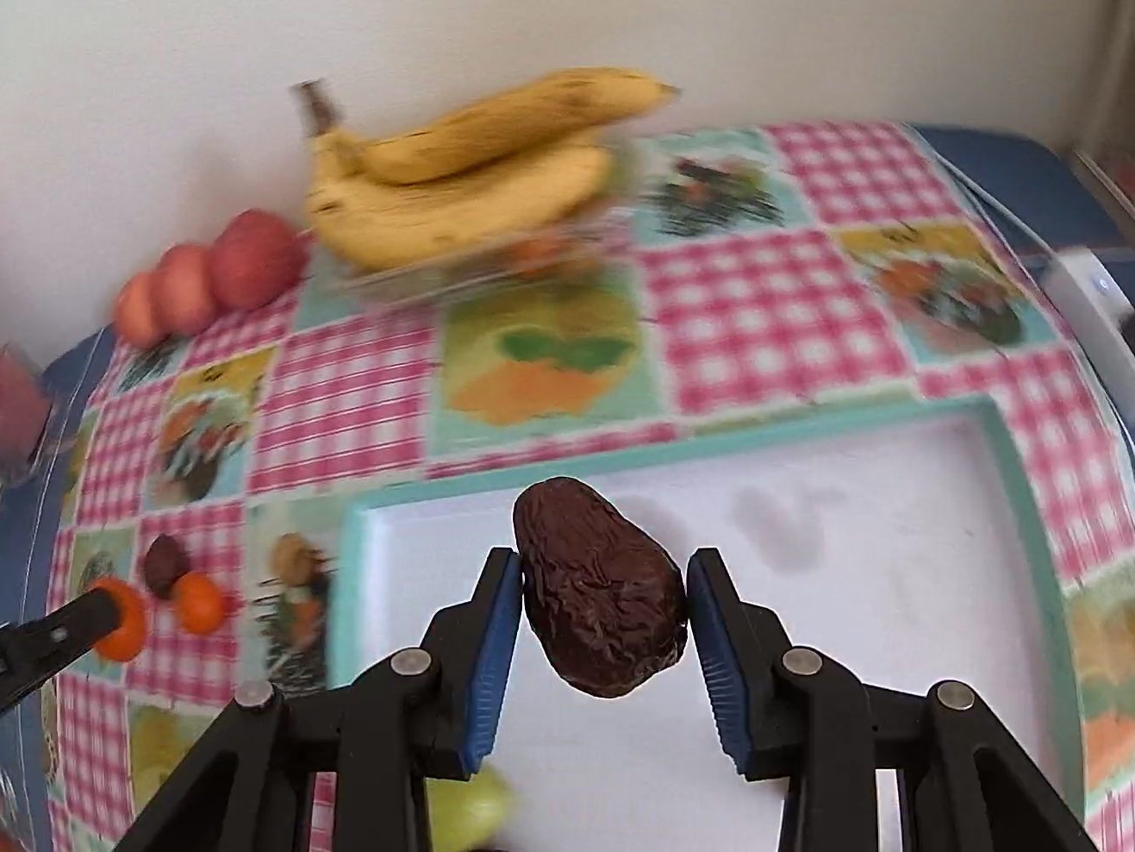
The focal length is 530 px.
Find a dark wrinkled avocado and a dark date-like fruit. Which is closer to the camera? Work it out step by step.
Dark wrinkled avocado: at (603, 591), depth ~ 10.5 cm
Dark date-like fruit: at (163, 564), depth ~ 21.9 cm
Compare the depths: 10.5 < 21.9
Closer to the camera: dark wrinkled avocado
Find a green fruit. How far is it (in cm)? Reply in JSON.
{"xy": [470, 813], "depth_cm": 14.3}
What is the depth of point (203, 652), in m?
0.22
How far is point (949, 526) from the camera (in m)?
0.19
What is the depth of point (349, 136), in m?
0.25
